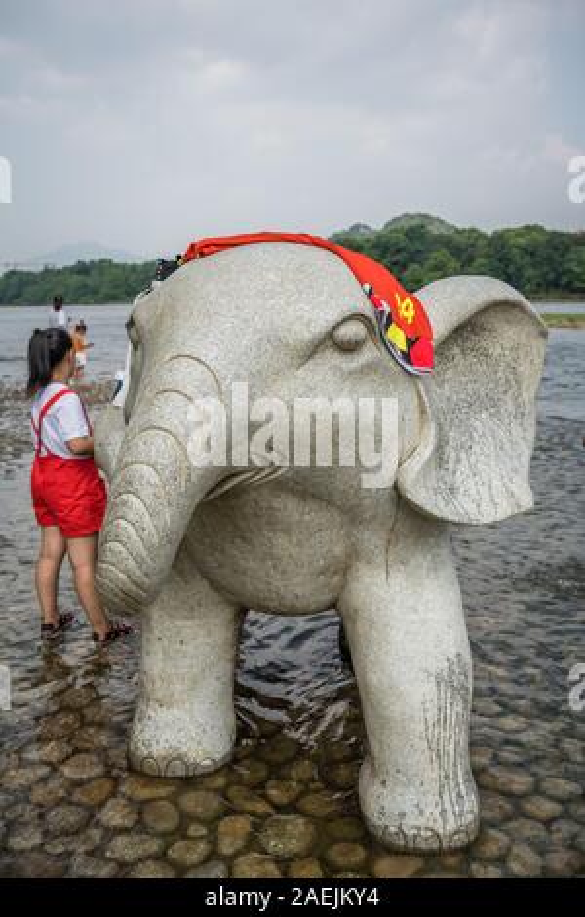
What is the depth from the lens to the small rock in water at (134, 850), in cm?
234.6
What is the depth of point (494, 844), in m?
2.344
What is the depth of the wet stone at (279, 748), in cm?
286.7
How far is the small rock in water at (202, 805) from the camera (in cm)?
252.9
